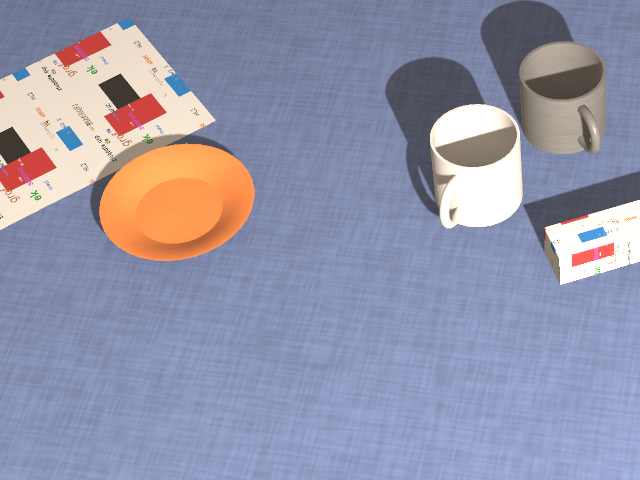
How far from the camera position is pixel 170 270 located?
192.3 cm

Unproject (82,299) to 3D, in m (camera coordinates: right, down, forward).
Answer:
(-0.241, 0.060, 1.911)

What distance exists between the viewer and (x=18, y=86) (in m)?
2.129

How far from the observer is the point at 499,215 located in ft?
6.255

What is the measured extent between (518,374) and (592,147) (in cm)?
27.1

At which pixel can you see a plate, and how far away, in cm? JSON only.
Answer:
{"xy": [176, 202], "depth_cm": 197.8}

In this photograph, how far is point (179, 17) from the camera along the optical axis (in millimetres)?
2174

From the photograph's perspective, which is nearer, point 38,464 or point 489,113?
point 38,464

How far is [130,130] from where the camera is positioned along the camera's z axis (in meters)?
2.062

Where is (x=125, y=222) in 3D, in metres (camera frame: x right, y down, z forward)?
(-0.203, -0.018, 1.960)

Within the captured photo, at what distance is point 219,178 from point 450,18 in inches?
13.42

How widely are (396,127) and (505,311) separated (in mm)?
281

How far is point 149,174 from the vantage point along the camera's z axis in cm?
200.1

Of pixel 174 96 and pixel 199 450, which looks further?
pixel 174 96

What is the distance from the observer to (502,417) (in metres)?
1.757

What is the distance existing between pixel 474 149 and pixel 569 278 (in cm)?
18.9

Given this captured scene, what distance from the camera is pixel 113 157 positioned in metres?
2.038

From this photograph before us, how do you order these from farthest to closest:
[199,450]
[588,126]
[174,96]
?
1. [174,96]
2. [588,126]
3. [199,450]
